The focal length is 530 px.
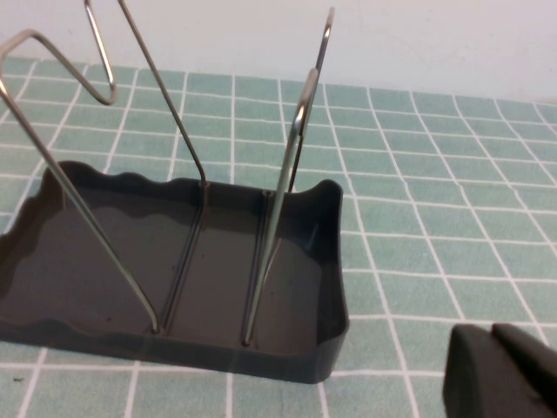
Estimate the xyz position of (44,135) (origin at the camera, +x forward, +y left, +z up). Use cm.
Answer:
(43.8, 19.1, 7.0)

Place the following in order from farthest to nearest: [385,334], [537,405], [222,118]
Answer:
[222,118]
[385,334]
[537,405]

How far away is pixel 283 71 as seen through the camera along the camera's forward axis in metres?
0.582

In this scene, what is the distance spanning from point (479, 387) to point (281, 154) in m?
0.391

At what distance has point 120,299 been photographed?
320 mm

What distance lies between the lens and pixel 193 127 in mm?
482

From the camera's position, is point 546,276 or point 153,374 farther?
point 546,276

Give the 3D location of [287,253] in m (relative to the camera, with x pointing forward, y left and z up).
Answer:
(0.372, -0.008, -0.024)

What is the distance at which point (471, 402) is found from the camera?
9.8 centimetres

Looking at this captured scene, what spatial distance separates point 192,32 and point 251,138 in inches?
5.76

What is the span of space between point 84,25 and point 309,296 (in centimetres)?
37.1

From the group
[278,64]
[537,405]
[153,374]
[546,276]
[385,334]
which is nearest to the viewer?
[537,405]

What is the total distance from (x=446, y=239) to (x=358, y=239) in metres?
0.072

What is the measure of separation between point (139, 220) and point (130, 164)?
7.0cm

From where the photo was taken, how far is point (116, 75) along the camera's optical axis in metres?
0.535

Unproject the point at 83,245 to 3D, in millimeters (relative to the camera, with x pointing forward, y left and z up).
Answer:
(349, 127, -16)

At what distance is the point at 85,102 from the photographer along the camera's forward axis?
0.487 meters

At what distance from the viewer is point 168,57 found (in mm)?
559

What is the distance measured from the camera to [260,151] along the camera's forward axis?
46.9cm

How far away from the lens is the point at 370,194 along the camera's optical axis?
0.444 m

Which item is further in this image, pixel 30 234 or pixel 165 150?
pixel 165 150

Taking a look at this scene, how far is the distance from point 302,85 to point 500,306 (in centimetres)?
32.6

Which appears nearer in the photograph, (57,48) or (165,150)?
(165,150)
